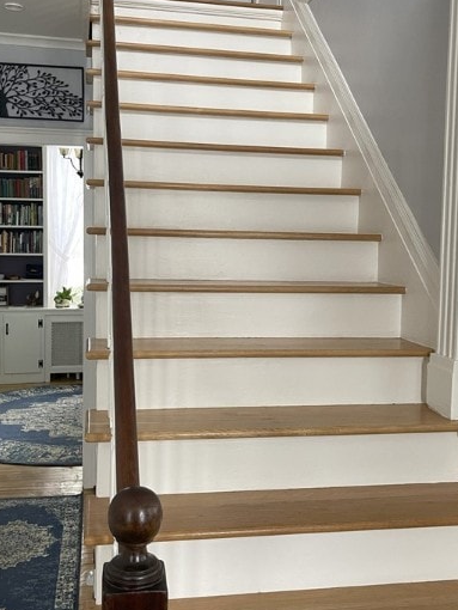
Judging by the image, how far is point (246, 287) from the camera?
2.27 meters

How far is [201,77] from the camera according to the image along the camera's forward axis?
122 inches

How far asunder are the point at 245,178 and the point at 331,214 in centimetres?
39

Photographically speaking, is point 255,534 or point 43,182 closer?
point 255,534

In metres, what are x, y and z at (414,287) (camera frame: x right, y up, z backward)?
(0.63, 0.06, -2.32)

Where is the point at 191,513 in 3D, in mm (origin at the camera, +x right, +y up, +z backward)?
(-92, -517, -1720)

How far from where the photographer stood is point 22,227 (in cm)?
721

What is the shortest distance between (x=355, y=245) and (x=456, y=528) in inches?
46.0

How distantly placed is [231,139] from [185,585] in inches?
75.8

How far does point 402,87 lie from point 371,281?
0.73m

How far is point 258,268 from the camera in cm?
253

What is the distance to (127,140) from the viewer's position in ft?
8.76

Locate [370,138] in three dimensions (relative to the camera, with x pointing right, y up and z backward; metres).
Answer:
(0.56, 0.66, -2.69)

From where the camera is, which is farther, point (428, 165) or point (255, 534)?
point (428, 165)

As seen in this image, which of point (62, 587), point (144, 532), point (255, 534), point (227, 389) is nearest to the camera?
point (144, 532)

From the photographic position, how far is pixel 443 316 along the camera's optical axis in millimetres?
2019

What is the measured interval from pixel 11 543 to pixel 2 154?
183 inches

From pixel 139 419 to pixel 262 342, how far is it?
0.51 m

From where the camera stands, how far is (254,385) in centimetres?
208

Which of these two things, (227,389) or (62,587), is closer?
(227,389)

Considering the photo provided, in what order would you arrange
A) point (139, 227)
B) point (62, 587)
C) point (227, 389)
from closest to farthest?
point (227, 389) → point (139, 227) → point (62, 587)

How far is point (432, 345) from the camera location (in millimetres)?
2186

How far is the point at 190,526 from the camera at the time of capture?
164 cm
